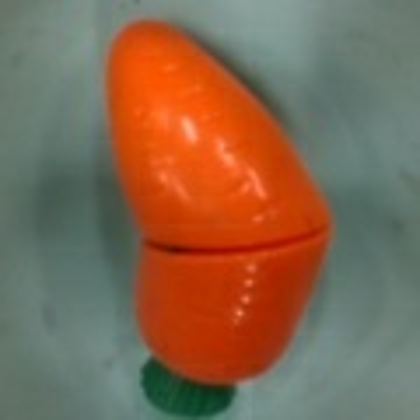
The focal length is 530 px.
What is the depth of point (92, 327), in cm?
12.2
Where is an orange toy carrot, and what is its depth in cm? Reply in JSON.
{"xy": [232, 222], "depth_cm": 8.9}
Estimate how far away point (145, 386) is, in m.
0.112
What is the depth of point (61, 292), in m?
0.119
